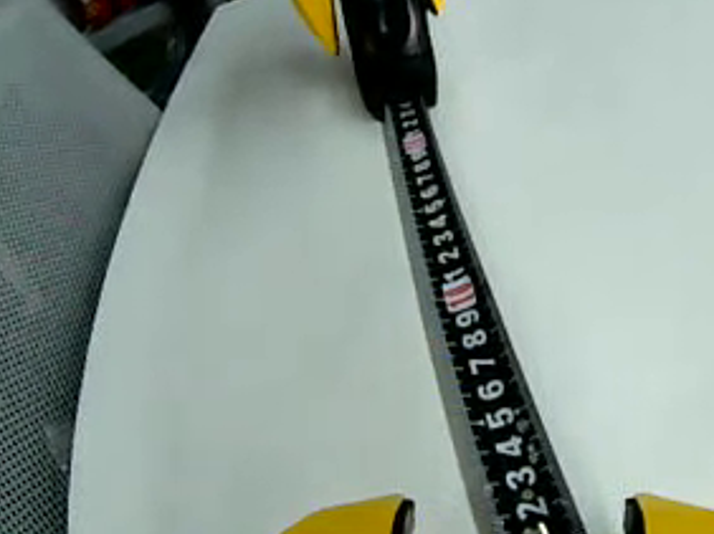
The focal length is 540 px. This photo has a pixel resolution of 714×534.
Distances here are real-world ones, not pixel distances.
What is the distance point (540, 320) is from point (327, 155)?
0.499ft

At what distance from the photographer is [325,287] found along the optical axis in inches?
8.77

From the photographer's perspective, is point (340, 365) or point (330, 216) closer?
point (340, 365)

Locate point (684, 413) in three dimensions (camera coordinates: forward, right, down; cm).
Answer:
(14.2, 10.0, 4.9)

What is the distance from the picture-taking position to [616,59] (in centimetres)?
27.4

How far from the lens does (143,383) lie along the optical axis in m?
0.219

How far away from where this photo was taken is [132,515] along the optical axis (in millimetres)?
179

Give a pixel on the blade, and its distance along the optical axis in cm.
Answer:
(474,325), 17.7 cm

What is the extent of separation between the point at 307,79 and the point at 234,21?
21.1cm

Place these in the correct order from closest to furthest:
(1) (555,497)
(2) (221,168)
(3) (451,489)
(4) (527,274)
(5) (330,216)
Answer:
(1) (555,497) → (3) (451,489) → (4) (527,274) → (5) (330,216) → (2) (221,168)

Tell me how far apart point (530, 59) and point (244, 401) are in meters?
0.247

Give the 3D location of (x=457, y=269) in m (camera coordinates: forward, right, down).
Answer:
(0.196, 0.037, 0.001)

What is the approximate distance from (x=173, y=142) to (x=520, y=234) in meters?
0.252

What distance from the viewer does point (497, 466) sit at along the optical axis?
0.142m

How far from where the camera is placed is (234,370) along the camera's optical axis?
20.9 centimetres

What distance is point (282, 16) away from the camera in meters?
0.462

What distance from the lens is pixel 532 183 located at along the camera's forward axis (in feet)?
0.742

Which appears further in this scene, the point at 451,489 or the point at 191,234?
the point at 191,234
